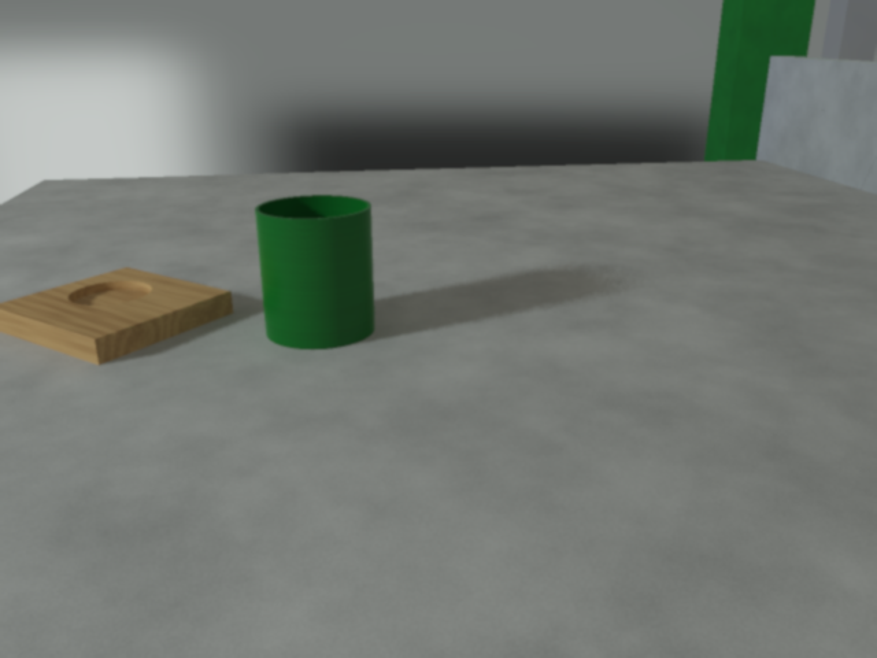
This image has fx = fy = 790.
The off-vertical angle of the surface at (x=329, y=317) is 0°.
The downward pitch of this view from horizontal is 21°.
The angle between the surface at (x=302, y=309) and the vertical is 0°.
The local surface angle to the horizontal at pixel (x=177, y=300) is 0°.
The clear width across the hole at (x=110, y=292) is 0.04 m.
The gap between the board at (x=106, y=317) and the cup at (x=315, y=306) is 0.03 m.
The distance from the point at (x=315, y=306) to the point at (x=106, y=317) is 0.10 m.
